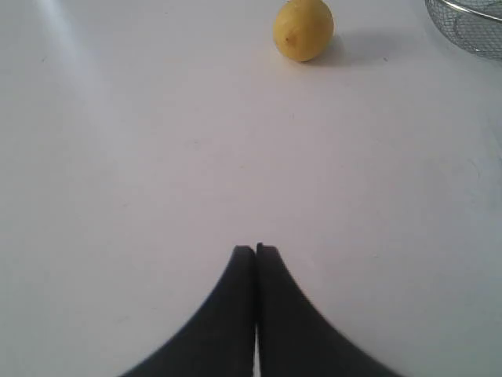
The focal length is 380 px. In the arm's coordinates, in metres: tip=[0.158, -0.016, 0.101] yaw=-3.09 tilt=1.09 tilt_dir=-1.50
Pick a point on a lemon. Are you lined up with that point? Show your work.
Lemon: at (303, 29)
Going straight down, the gripper lands at: (259, 376)
Error right in the picture ≈ 0.044 m
Error up in the picture ≈ 0.271 m
Picture right, in the arm's axes = (cos(yaw), sin(yaw)) = (cos(-3.09), sin(-3.09)) = (-0.999, -0.052)
Picture up, in the arm's axes = (-sin(yaw), cos(yaw)) = (0.052, -0.999)
Move = error right · picture right + error up · picture up = 0.044 · (-0.999, -0.052) + 0.271 · (0.052, -0.999) = (-0.030, -0.273) m
Target = tip + move = (0.158, -0.016) + (-0.030, -0.273) = (0.128, -0.289) m
Length of the move = √((-0.030)² + (-0.273)²) = 0.275 m
Lined up (within 0.02 m)? 0.275 ≥ 0.02, so no
